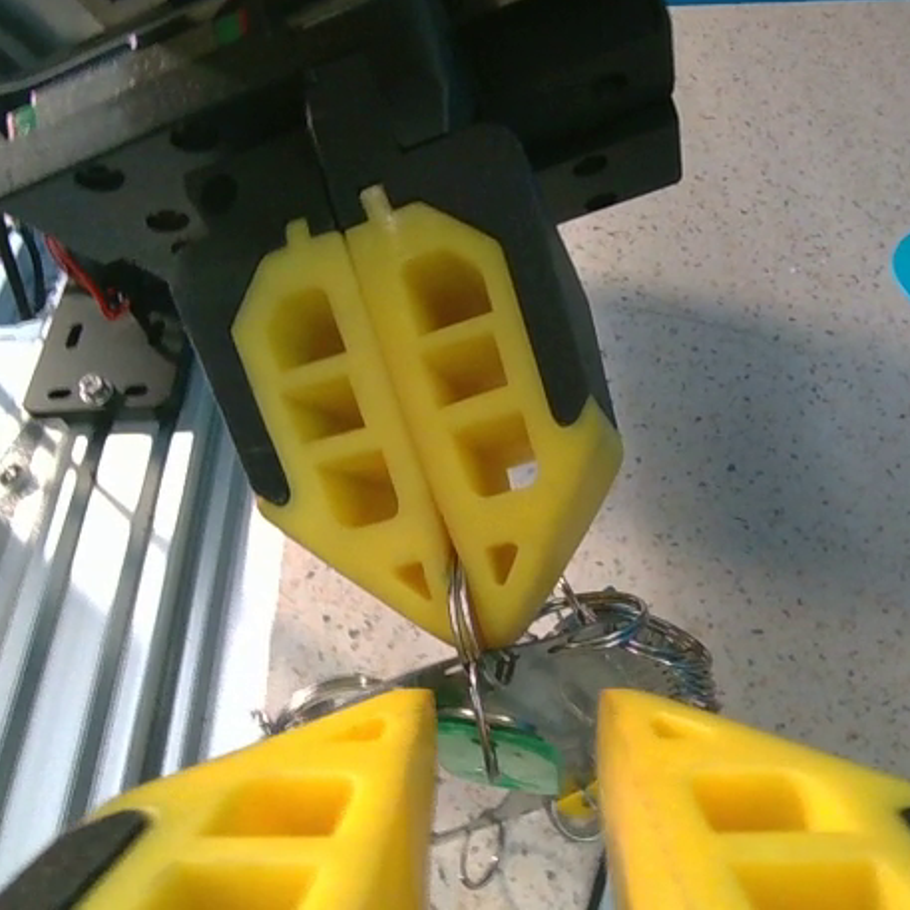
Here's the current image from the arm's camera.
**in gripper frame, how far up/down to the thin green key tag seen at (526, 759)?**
27 millimetres down.

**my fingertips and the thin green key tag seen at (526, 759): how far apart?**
33 millimetres.

